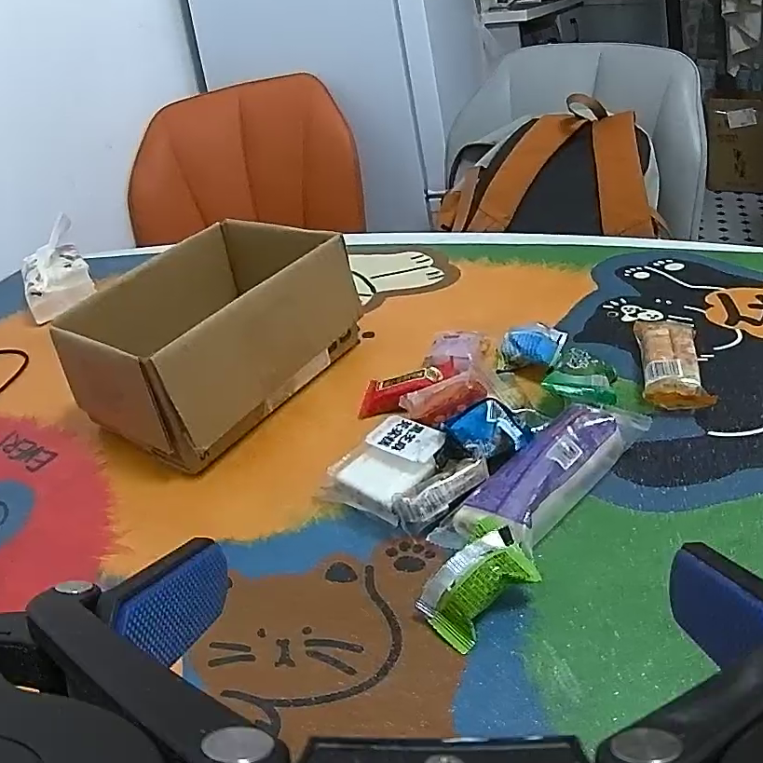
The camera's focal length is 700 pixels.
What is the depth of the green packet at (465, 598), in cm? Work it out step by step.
True span: about 5.9 cm
Opposite edges: (434, 629), (517, 547)
Span in the image = sqrt((517 - 434)^2 + (629 - 547)^2) = 117 px
Depth = focal length * true span / span in the image = 700 * 5.9 / 117 = 35.3 cm
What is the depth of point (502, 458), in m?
0.423
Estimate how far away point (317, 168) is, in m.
1.314
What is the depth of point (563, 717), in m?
0.285
